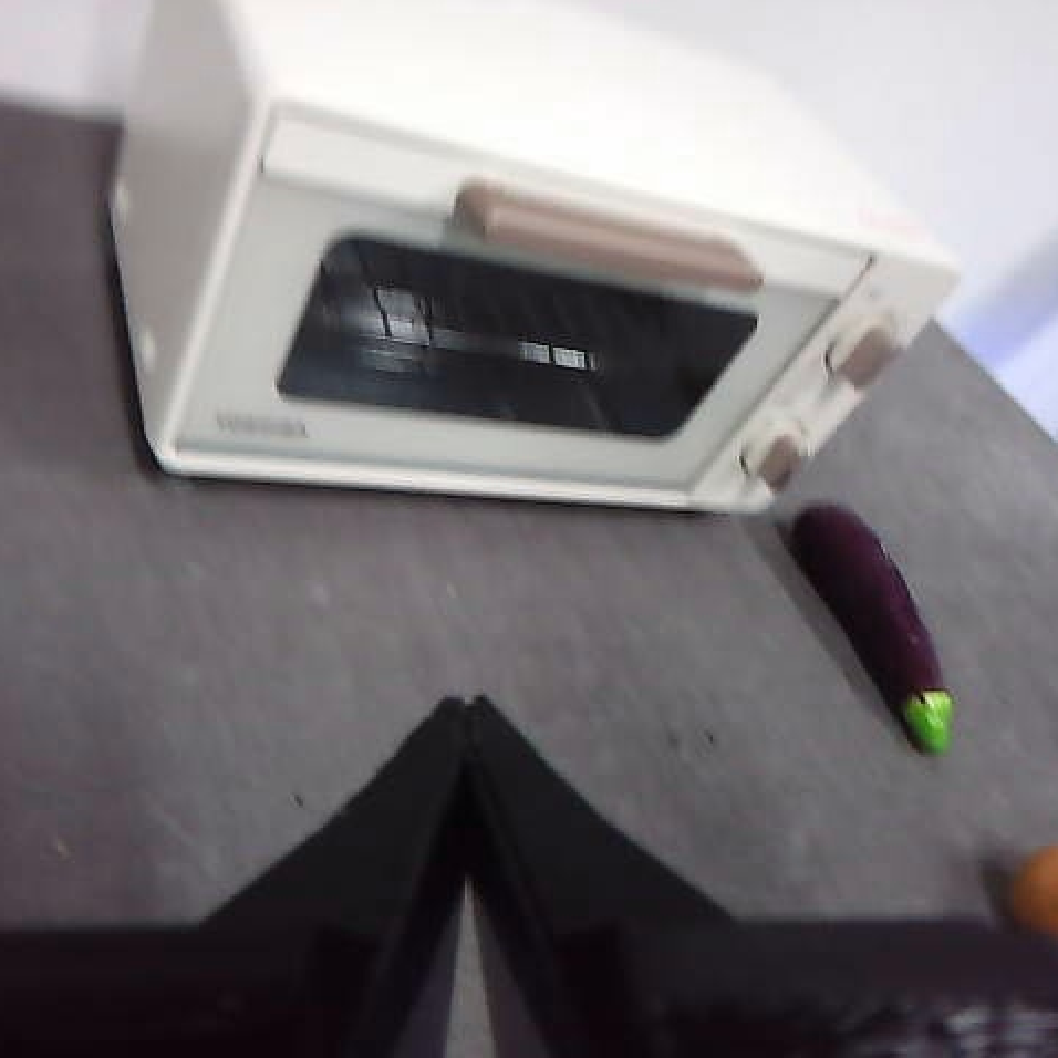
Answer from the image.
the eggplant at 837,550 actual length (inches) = 6.0
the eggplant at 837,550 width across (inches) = 1.6
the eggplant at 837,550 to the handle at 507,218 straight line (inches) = 13.6
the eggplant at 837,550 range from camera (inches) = 23.8
